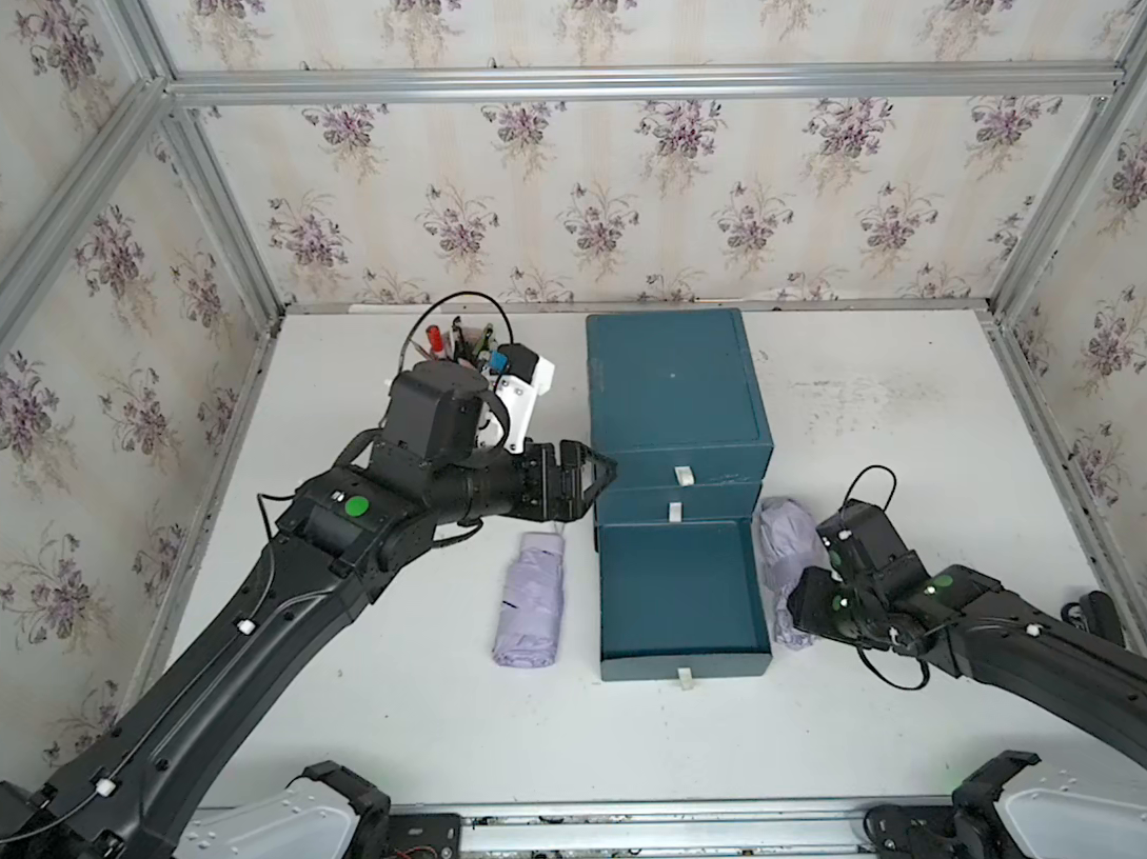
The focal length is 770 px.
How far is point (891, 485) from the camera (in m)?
0.76
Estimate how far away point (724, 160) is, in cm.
109.3
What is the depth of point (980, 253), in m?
1.21
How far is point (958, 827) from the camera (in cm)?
67.6
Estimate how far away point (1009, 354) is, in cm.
122.7
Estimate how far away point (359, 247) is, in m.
1.17
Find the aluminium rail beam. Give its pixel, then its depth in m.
(744, 856), 0.761 m
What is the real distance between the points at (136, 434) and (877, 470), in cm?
85.7
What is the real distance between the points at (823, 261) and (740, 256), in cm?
13.4
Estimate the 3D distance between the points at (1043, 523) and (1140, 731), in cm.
58.5
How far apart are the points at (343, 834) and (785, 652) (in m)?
0.49
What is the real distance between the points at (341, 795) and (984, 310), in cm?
114.7
